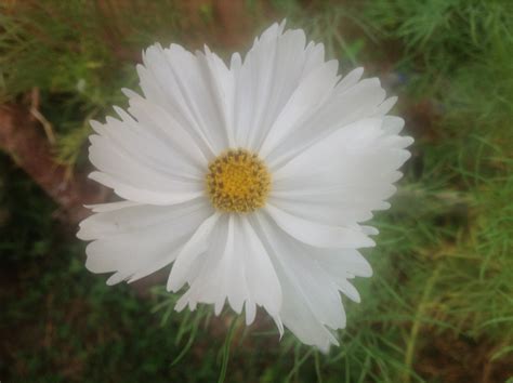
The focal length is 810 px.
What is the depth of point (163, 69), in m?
0.173
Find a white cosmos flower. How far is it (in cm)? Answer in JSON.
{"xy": [247, 182], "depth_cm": 18.6}
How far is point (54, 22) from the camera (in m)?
0.247
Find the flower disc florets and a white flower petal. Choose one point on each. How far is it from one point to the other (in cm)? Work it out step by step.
Flower disc florets: pixel (238, 182), depth ≈ 18.5 cm
White flower petal: pixel (338, 175), depth ≈ 18.0 cm
Gap across the image ≈ 2.2 cm
Depth gap = 18.5 - 18.0 = 0.5 cm
Distance = √(gap across the image² + depth gap²) = √(2.2² + 0.5²) = 2.3 cm
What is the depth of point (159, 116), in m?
0.171
